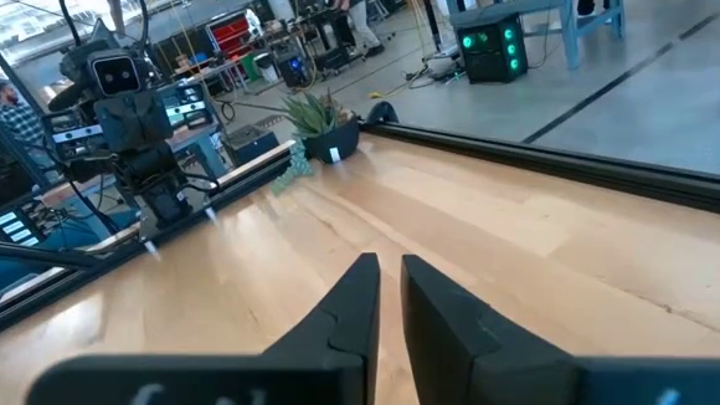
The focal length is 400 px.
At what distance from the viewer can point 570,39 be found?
3.087m

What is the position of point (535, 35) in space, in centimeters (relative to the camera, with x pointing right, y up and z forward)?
(155.6, 147.8, 360.2)

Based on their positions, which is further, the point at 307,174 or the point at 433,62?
the point at 433,62

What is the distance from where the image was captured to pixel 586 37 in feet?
11.453

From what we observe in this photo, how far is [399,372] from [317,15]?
4.631 m

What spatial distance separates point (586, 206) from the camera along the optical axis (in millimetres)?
344

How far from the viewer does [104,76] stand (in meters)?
0.488

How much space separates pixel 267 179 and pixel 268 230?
7.78 inches

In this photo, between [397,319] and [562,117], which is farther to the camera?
[562,117]

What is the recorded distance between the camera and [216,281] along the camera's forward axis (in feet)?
1.561

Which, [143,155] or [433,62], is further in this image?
[433,62]

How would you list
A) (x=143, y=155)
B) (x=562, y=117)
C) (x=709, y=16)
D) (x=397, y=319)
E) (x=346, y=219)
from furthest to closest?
(x=709, y=16) → (x=562, y=117) → (x=143, y=155) → (x=346, y=219) → (x=397, y=319)

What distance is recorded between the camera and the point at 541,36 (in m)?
3.638

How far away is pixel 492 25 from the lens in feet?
10.112

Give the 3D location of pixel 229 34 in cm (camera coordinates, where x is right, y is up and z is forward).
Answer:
(-131.5, 168.6, 405.8)

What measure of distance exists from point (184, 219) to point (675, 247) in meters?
0.635

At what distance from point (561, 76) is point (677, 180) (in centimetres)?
301.0

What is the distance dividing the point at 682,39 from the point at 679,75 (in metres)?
0.653

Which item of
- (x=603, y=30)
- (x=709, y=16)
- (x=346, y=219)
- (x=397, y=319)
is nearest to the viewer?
(x=397, y=319)

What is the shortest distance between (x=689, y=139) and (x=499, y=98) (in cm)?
139.6

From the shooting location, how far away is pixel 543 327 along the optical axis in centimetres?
25.9

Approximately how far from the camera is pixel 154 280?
0.544 meters

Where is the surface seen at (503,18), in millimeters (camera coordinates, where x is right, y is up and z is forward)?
(1070, 1375, 3038)
